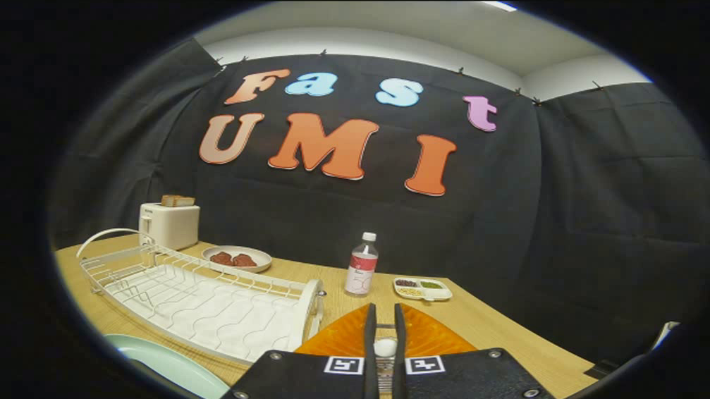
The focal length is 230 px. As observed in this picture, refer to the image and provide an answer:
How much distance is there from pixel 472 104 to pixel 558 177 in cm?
49.3

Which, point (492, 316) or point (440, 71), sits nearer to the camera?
point (492, 316)

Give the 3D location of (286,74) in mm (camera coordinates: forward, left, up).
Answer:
(796, 292, 602)

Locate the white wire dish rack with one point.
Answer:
[203,303]

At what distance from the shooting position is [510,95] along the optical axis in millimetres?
793

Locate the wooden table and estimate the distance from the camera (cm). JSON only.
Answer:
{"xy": [506, 333], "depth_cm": 32.5}

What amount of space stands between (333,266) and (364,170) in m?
0.372

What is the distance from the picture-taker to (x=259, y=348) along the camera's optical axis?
0.210 m

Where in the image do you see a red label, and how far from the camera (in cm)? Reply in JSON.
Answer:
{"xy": [362, 265], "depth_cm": 48.5}

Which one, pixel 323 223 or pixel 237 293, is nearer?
pixel 237 293

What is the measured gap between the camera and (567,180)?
0.617m

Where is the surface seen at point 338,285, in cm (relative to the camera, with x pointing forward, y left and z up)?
(55.6, 4.5, -25.1)

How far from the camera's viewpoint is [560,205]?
0.638m

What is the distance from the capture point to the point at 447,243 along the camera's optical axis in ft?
2.429

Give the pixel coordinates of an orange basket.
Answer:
(439, 335)

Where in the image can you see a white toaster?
[168, 224]

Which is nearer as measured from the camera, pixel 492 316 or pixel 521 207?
pixel 492 316

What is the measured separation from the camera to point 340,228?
0.739 m

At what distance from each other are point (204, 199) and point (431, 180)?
83.0 centimetres

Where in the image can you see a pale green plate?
(169, 366)

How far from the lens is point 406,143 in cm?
76.3

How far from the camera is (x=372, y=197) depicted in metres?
0.747

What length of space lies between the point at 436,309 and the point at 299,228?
50.2 centimetres
